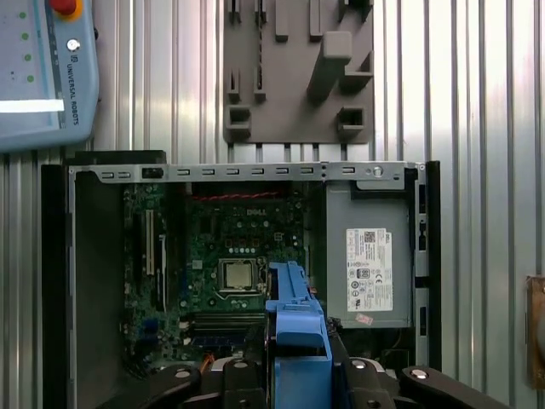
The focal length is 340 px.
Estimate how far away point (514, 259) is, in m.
0.47
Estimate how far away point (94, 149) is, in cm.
46.9
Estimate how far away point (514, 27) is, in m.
0.47
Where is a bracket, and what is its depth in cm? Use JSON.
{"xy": [294, 328], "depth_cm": 13.0}
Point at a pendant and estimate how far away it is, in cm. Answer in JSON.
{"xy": [43, 68], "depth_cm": 43.7}
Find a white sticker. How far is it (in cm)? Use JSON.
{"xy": [367, 255], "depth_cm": 31.5}
